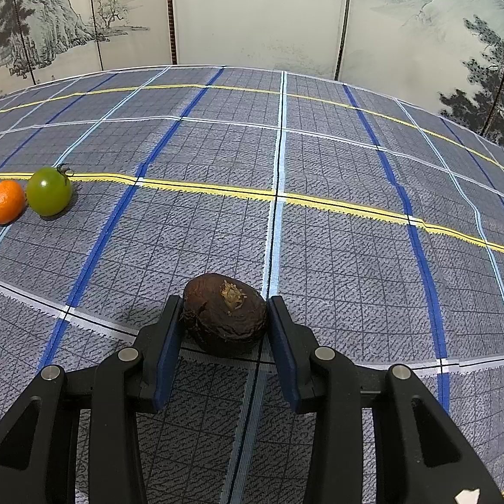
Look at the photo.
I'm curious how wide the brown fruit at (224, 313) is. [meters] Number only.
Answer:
0.035
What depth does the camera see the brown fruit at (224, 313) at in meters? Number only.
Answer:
0.101
